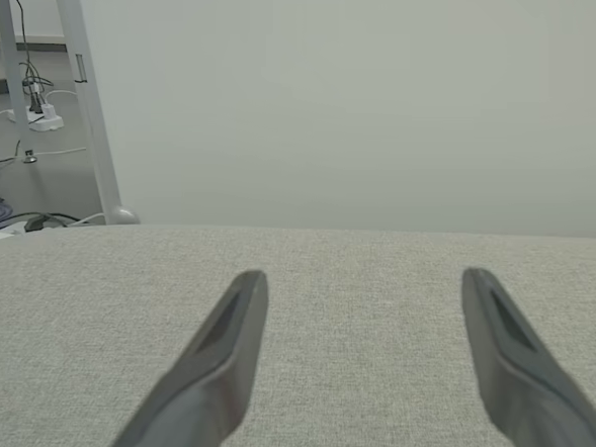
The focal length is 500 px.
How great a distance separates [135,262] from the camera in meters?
0.409

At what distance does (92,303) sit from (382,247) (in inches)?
9.14

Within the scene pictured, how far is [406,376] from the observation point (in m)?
0.281

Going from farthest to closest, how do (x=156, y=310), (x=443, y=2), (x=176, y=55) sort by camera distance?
(x=176, y=55), (x=443, y=2), (x=156, y=310)

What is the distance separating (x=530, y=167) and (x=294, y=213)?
13.06 inches

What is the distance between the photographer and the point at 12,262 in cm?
42.6

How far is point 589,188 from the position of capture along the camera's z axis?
25.29 inches

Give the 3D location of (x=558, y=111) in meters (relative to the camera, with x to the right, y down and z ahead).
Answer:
(0.327, -0.142, 0.598)

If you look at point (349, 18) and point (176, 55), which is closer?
point (349, 18)

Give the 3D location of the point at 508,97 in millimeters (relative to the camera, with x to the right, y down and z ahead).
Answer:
(261, -157, 598)

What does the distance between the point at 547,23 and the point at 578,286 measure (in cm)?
34.5

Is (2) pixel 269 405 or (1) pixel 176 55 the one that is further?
(1) pixel 176 55

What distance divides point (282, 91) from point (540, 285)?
401 mm

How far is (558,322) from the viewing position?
1.051 ft

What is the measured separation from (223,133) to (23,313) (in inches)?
14.91

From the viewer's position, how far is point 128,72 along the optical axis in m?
0.649

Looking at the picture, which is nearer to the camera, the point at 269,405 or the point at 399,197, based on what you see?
the point at 269,405

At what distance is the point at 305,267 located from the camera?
1.279ft

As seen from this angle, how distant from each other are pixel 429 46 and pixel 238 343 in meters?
0.572

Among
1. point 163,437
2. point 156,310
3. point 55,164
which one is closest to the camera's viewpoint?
point 163,437

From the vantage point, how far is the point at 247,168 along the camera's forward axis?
0.694m

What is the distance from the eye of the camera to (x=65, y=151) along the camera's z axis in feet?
5.389

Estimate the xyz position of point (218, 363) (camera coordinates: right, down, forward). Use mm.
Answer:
(-13, 23, 80)
